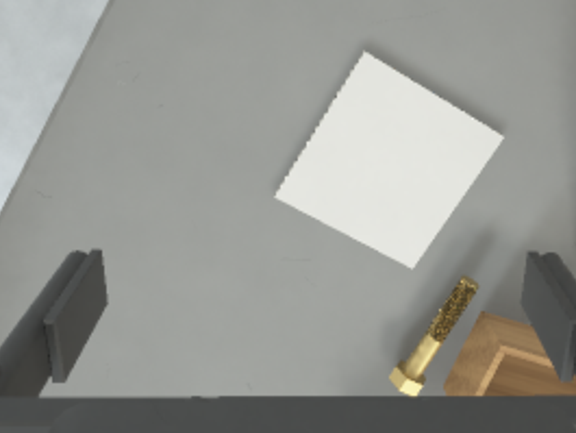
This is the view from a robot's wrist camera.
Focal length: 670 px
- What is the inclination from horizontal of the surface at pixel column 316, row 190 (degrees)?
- 0°
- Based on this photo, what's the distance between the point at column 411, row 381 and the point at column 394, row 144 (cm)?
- 9.4 cm
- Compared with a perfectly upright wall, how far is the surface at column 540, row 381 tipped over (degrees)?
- 90°
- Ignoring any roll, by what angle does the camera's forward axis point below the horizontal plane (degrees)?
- 66°
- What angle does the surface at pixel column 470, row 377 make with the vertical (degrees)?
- 1°
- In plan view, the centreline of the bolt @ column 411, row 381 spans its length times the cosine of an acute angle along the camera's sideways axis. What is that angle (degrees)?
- 63°
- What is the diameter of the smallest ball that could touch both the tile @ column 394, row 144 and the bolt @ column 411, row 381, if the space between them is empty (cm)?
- 1.7 cm
